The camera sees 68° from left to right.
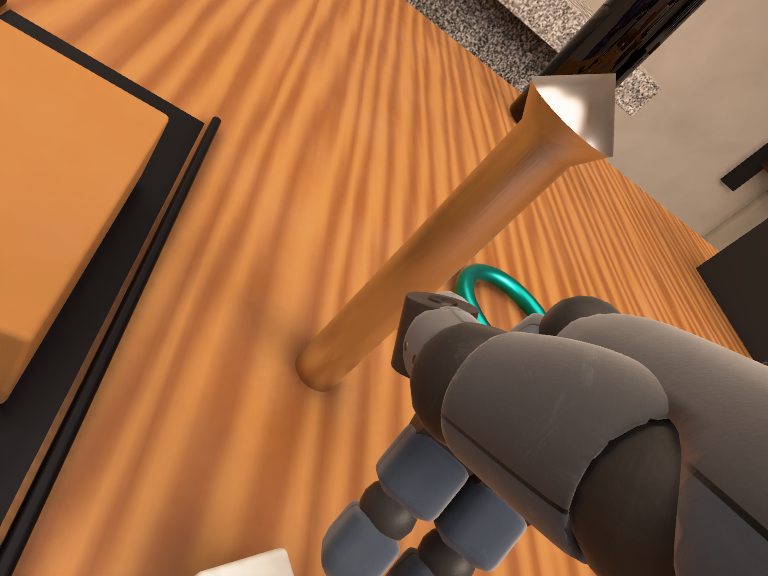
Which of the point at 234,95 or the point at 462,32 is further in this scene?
the point at 462,32

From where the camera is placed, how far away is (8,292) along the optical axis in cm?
13.9

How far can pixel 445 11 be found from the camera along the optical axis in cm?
120.0

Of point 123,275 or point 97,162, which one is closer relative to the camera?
point 97,162

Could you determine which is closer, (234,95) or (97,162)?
(97,162)

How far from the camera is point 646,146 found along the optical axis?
13.685 ft

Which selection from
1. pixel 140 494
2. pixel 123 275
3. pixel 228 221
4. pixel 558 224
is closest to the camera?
pixel 140 494

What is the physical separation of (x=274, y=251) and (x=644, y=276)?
19.76 inches

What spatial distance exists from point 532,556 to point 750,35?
4.452m

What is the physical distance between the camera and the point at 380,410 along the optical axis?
0.246m

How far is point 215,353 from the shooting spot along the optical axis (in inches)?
8.31

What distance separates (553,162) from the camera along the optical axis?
0.522 feet

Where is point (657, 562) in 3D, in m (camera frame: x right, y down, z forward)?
(0.030, 0.030, 0.062)

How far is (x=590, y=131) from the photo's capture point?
14.9 centimetres

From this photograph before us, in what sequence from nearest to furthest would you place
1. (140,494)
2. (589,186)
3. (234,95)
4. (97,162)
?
(140,494) → (97,162) → (234,95) → (589,186)

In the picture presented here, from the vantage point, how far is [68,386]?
0.171 m

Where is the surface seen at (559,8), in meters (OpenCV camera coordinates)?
(0.346, -0.550, 1.112)

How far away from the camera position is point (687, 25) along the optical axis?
11.802 feet

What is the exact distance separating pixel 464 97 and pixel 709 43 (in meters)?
3.898

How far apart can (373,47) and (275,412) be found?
442 millimetres

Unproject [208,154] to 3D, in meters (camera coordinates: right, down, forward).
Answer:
(-0.088, -0.067, 0.284)

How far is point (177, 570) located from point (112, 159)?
130 mm

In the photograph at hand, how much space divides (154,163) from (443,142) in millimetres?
304
